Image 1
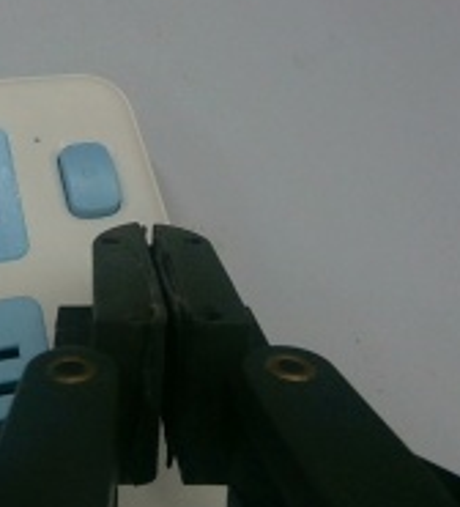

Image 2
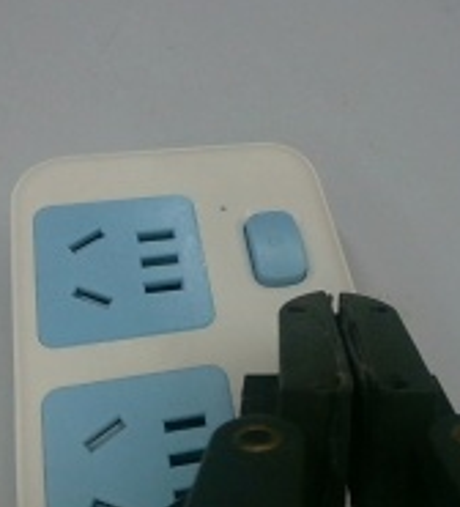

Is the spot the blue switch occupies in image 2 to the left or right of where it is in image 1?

right

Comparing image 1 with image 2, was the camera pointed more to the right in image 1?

yes

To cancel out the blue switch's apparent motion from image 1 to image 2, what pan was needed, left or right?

right

